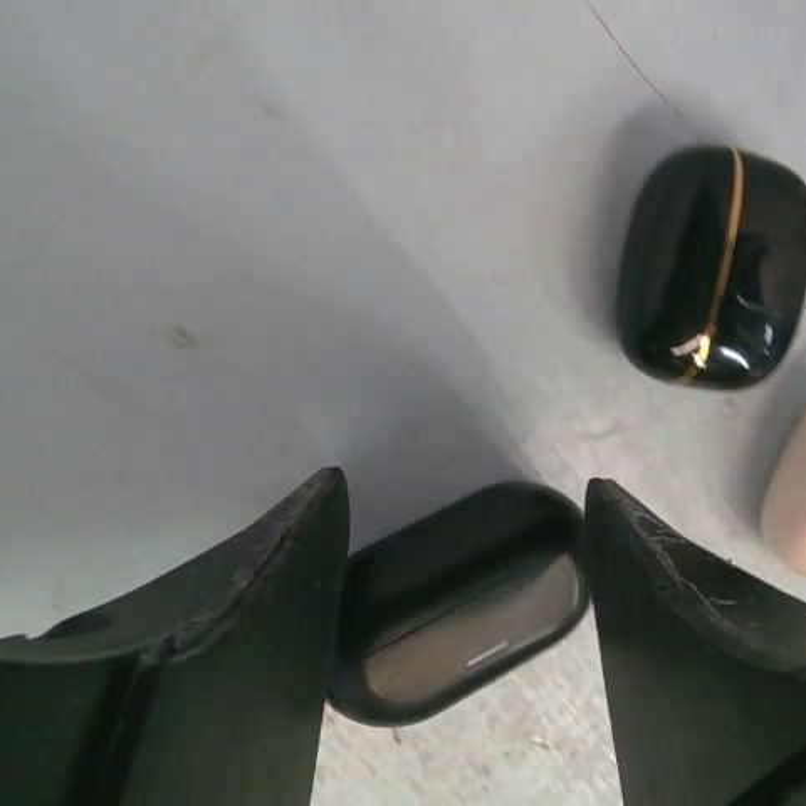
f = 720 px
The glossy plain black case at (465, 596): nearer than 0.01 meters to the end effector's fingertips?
nope
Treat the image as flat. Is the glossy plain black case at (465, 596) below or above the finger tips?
below
